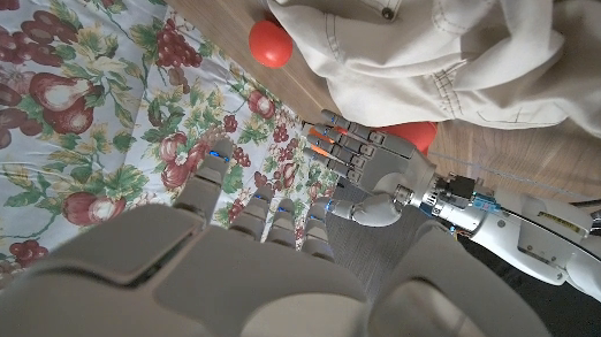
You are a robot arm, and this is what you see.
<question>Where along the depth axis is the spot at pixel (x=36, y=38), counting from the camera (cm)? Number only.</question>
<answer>41.5</answer>
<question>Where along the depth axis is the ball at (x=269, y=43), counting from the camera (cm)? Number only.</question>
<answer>36.5</answer>
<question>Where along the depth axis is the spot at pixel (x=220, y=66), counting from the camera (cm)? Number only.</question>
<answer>60.7</answer>
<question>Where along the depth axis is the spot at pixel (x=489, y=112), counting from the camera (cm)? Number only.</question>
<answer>22.9</answer>
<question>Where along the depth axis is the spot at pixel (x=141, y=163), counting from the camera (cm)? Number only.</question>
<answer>52.6</answer>
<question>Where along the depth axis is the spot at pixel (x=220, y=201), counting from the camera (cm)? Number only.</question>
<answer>70.7</answer>
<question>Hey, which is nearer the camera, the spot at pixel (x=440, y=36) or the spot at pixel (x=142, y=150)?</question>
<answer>spot at pixel (x=440, y=36)</answer>
